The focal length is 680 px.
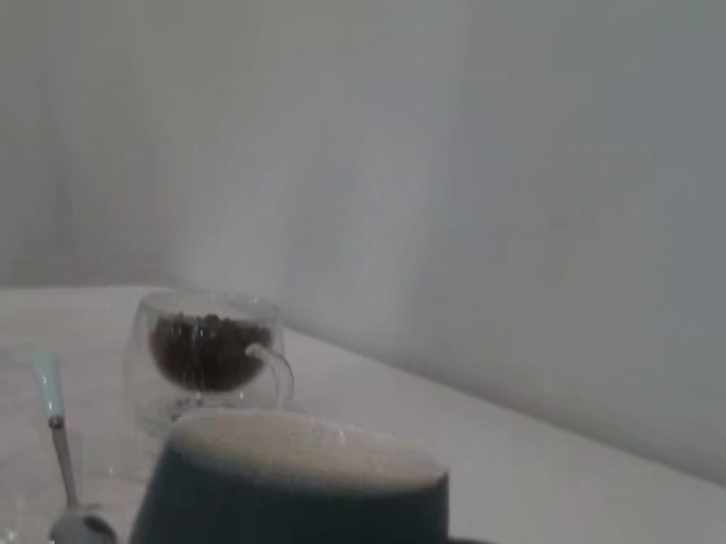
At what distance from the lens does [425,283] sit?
1.972 ft

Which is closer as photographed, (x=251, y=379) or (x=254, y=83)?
(x=251, y=379)

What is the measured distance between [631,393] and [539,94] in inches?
9.11

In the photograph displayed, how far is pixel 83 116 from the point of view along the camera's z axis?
2.981 feet

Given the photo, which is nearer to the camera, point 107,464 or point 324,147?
point 107,464

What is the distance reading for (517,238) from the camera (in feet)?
1.781

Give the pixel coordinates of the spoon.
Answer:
[60, 448]

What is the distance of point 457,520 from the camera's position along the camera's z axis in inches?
15.35

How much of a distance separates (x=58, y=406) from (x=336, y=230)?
0.961 ft

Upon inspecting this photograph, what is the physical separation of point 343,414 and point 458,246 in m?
0.172

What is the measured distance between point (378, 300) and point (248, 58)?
0.956 ft

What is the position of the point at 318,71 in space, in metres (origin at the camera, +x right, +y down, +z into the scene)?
(-0.050, -0.193, 0.658)

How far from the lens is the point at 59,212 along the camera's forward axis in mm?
965

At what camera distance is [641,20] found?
18.61 inches

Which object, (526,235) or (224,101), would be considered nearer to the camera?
(526,235)

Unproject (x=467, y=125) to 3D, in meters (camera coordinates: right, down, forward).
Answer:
(0.079, -0.121, 0.561)

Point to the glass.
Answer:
(210, 355)

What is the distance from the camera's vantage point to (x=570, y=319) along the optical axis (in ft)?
1.715

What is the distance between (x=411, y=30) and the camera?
588 millimetres
